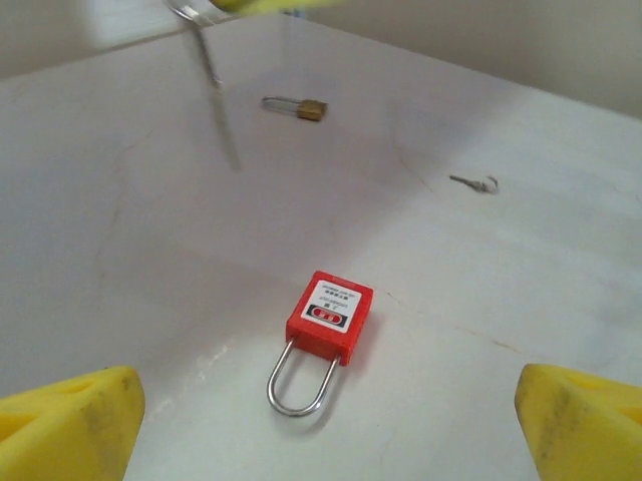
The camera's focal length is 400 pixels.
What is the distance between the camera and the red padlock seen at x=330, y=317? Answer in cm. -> 22.0
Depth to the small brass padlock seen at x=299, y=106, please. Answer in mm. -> 427
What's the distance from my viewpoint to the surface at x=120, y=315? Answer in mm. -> 236
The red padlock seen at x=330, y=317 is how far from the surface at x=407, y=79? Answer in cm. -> 41.5
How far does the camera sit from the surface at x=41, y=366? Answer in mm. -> 210
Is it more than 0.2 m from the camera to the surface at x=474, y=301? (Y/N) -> Y
